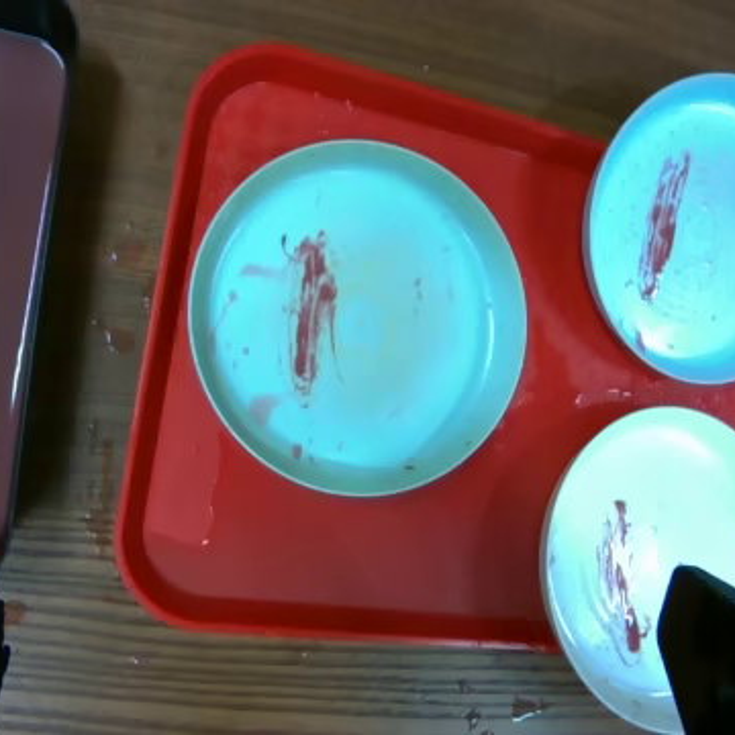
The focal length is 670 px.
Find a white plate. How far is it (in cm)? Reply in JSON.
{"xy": [668, 501], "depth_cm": 41.6}
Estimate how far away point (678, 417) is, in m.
0.401
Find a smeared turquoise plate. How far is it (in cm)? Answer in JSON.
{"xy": [360, 297], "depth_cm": 36.2}
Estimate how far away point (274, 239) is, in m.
0.350
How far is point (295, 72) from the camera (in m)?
0.352
